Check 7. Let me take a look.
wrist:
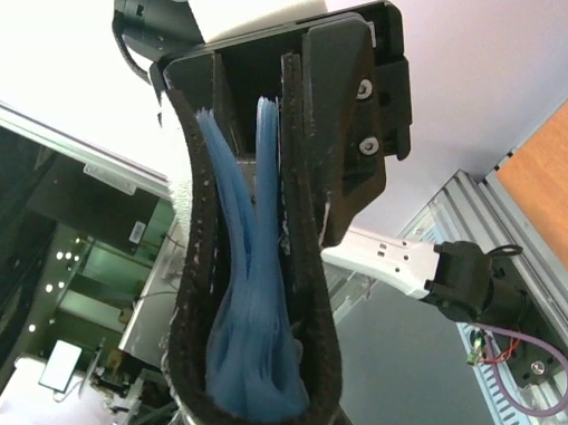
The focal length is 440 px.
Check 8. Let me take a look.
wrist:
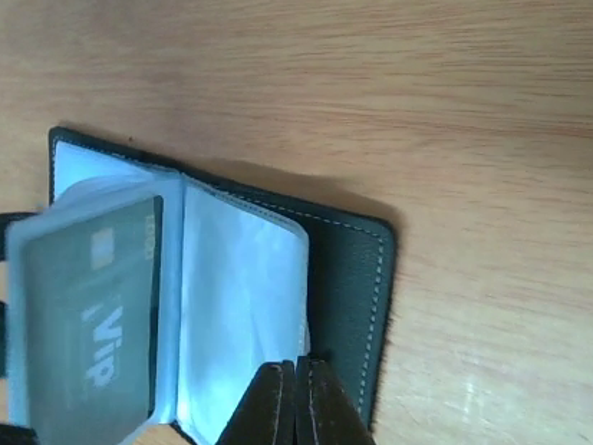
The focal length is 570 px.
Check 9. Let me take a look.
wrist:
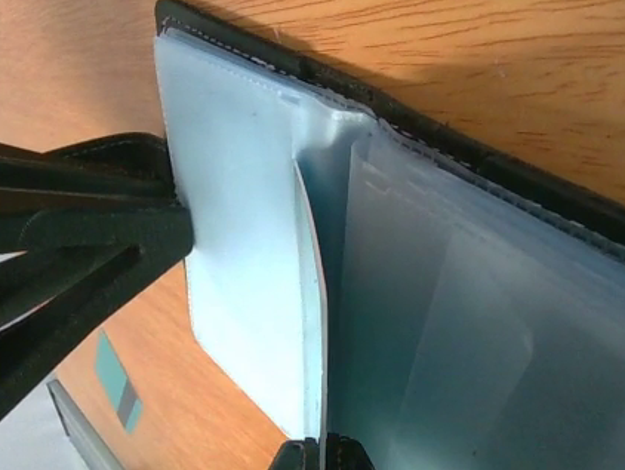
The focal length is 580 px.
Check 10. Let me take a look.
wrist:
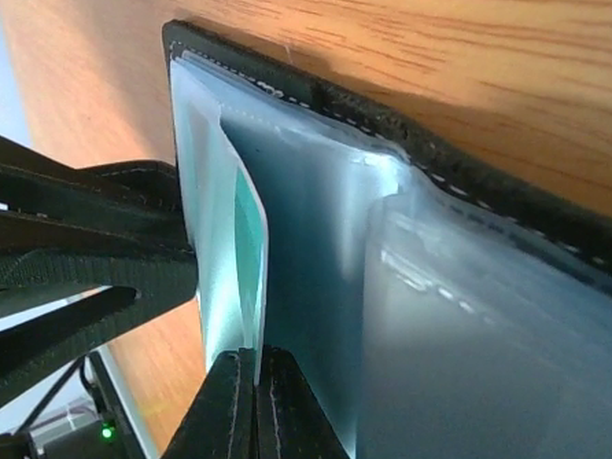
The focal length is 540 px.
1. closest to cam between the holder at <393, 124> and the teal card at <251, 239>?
holder
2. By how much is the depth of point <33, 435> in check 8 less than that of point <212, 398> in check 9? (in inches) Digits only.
3.9
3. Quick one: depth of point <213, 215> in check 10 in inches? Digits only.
4.2
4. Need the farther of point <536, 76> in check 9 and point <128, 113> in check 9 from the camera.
point <128, 113> in check 9
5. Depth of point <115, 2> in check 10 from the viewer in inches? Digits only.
5.8
